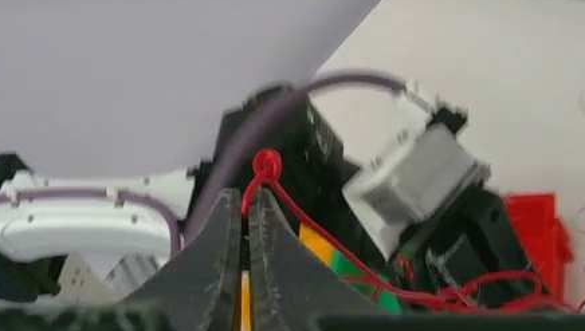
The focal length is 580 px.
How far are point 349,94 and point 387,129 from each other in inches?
4.92

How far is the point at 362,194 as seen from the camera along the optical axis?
29.8 cm

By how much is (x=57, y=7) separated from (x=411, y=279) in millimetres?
724

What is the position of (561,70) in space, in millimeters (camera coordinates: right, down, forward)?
(343, -123, 755)

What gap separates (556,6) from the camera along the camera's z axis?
2.702ft

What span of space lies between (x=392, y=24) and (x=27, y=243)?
0.747 meters

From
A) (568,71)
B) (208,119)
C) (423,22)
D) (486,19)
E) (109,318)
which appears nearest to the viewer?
(109,318)

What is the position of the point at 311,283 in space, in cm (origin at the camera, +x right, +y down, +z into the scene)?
(0.3, 1.7, 8.5)

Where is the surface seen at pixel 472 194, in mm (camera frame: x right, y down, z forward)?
(93, 15, 310)

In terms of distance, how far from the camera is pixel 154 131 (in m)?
0.993

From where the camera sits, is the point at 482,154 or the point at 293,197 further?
the point at 482,154

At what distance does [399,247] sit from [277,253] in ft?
0.725

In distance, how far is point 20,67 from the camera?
2.746 ft

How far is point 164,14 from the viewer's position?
3.004 ft

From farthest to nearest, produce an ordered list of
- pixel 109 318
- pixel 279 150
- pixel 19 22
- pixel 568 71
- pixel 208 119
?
pixel 208 119 → pixel 19 22 → pixel 568 71 → pixel 279 150 → pixel 109 318

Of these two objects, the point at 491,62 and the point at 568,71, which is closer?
the point at 568,71

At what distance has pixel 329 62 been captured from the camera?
104.9 cm

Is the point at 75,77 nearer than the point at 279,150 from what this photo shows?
No

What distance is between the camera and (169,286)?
83mm

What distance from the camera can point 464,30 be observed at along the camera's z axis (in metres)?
0.899

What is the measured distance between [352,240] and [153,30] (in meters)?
0.677

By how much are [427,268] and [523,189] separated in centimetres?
43.5

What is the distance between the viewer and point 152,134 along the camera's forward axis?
991 mm
